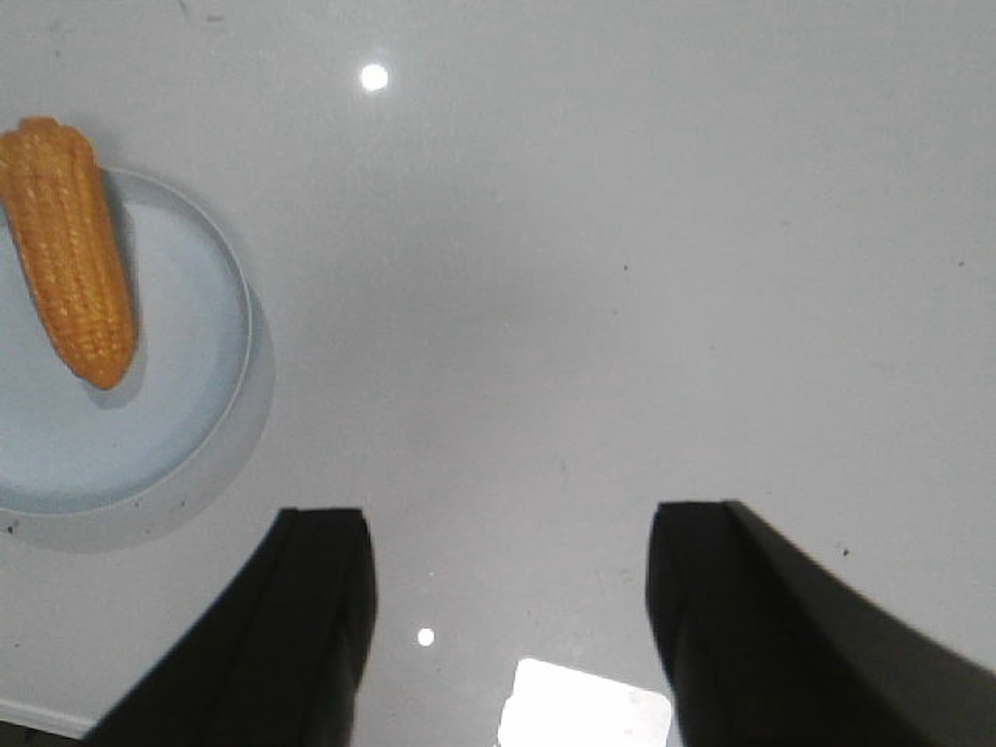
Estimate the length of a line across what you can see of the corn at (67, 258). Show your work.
Actual span ≈ 13.4 cm
Edges: (34, 118), (99, 386)
Span in the image = √((99 - 34)² + (386 - 118)²) = 276 px
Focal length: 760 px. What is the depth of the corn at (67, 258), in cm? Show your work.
Distance from the camera = focal length × actual span / span in the image = 760 × 13.4 / 276 = 36.9 cm
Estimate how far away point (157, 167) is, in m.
0.435
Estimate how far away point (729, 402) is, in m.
0.414
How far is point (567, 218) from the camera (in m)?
0.431
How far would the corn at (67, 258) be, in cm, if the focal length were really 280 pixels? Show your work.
Distance from the camera = focal length × actual span / span in the image = 280 × 13.4 / 276 = 13.6 cm
